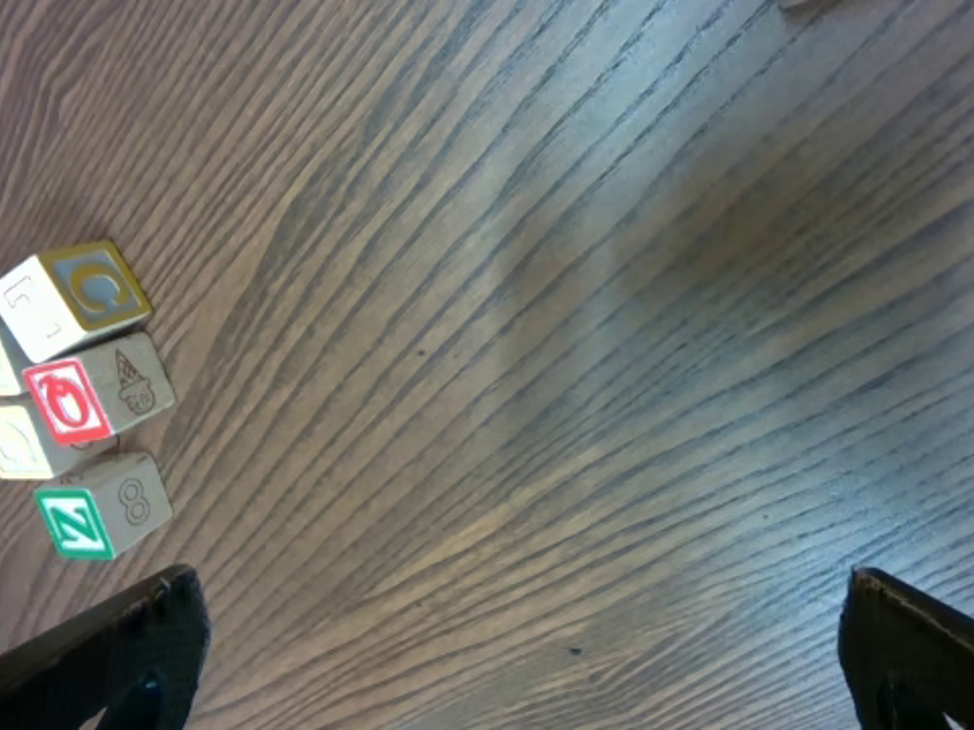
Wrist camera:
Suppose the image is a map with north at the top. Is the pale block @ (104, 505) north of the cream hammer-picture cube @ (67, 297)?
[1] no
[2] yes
1
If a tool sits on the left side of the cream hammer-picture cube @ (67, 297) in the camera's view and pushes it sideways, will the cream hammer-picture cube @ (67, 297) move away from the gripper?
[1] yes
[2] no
2
